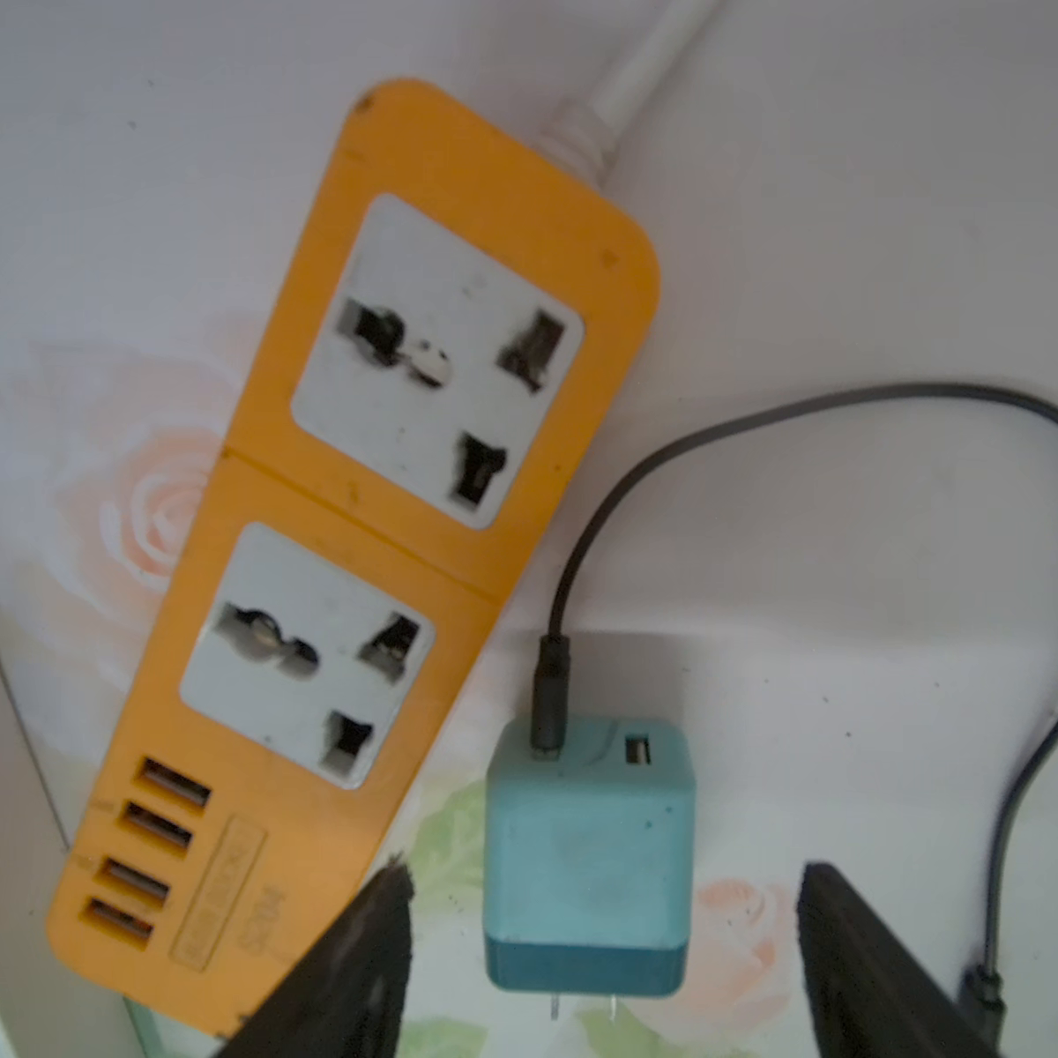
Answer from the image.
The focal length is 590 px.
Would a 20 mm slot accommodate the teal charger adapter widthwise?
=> no
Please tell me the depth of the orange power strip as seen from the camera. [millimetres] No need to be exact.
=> about 95 mm
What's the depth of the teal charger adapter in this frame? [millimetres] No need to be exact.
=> about 110 mm
